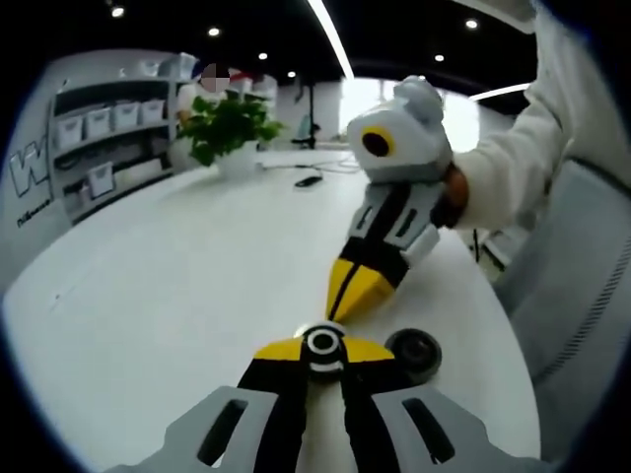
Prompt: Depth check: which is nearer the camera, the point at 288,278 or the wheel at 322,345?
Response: Looking at the point at 288,278 and the wheel at 322,345, what sits nearer the lens is the wheel at 322,345.

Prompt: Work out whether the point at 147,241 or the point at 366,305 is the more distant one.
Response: Between the point at 147,241 and the point at 366,305, the one lying at greater depth is the point at 147,241.

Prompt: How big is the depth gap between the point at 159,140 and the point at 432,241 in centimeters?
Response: The depth of the point at 159,140 exceeds that of the point at 432,241 by 173.7 cm.

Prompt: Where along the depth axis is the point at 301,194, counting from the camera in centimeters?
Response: The point at 301,194 lies at roughly 46.5 cm from the camera.

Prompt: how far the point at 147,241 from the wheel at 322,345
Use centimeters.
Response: The distance from the point at 147,241 to the wheel at 322,345 is 33.8 cm.

